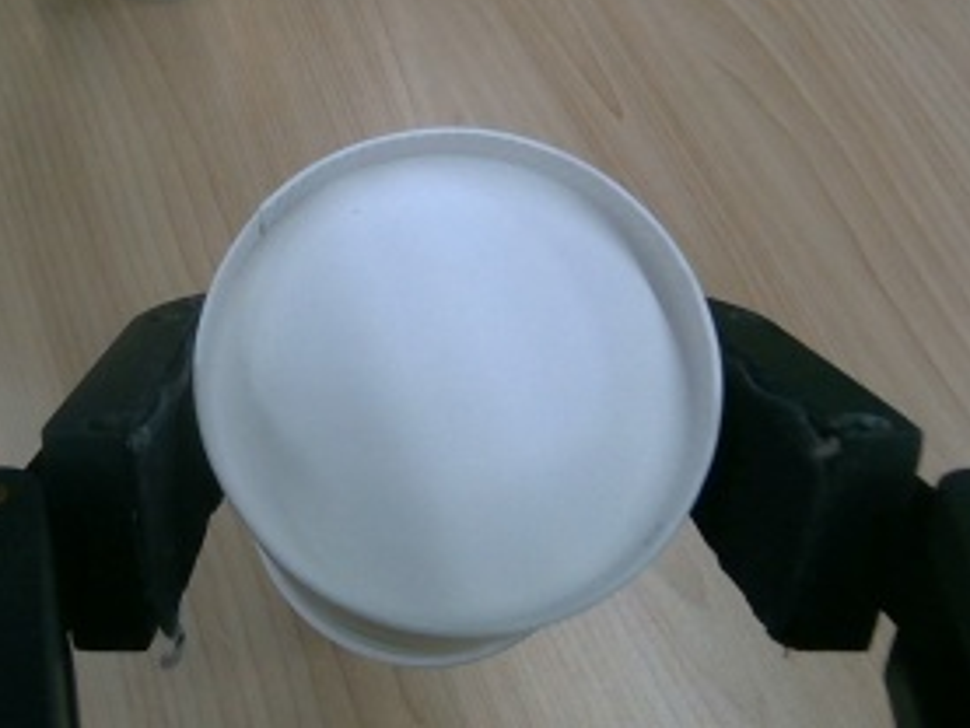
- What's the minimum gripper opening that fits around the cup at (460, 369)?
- Approximately 55 mm
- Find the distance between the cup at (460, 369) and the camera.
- Approximately 81 mm
